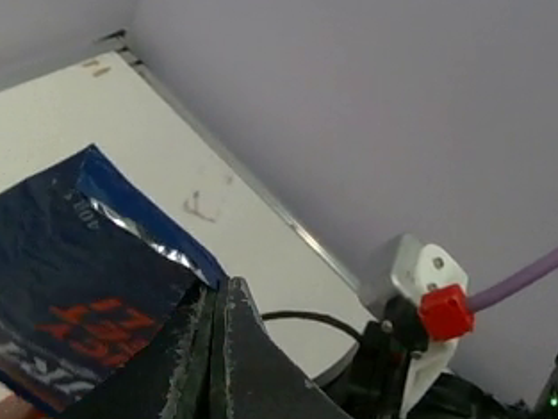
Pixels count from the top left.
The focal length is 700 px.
what depth is the point at [426, 36] at
(Unit: centimetres) Tell me briefly. Close to 74.9 centimetres.
Give me the range from the camera to the point at [275, 252]. (Unit: centimetres) Tell me briefly. Maybe 86.8 centimetres.
Determine whether the point at [250, 412] is positioned farther from the camera than the point at [337, 131]. (Y/N) N
What is the depth value of the point at [446, 225], in centimetres? Tell me briefly. About 83.9 centimetres from the camera.
Is the point at [132, 393] nearer to the camera than the point at [512, 163], or the other way round? Answer in a sentence. The point at [132, 393] is the nearer one.
